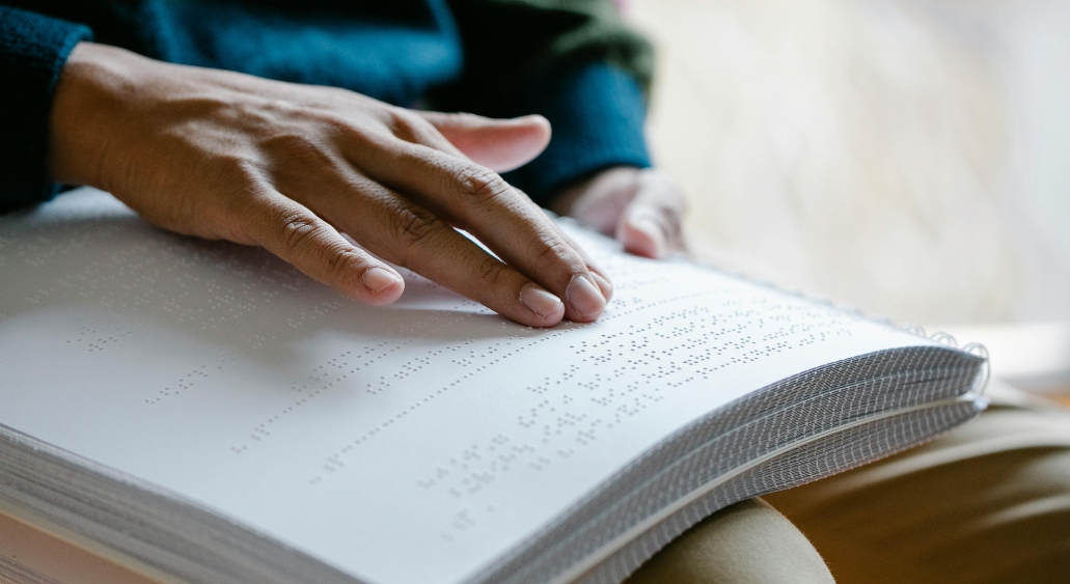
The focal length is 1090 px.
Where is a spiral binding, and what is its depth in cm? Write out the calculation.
Location: (881, 321)
Edge pixels: (682, 254), (990, 370)
Size in the image = sqrt((990 - 682)**2 + (370 - 254)**2) = 329 px
True size ~ 11.5 cm
Distance from the camera = focal length * true size / size in the image = 1090 * 11.5 / 329 = 38.1 cm
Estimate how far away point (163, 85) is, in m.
0.394
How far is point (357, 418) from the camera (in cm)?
29.1
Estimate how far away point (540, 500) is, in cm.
26.6
